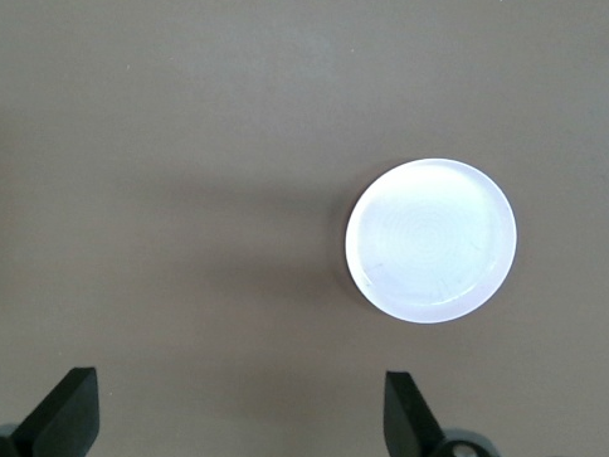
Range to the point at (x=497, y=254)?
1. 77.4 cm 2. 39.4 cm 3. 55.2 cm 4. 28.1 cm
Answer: 3
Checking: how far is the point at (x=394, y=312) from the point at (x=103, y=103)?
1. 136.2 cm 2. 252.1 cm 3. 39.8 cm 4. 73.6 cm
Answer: 3
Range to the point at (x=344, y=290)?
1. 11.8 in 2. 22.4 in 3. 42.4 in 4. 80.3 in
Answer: 2
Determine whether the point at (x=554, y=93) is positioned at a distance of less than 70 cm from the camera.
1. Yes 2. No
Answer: 1
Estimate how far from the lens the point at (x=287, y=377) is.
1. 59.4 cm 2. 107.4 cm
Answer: 1
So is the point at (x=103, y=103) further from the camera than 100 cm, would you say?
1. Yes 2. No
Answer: 2
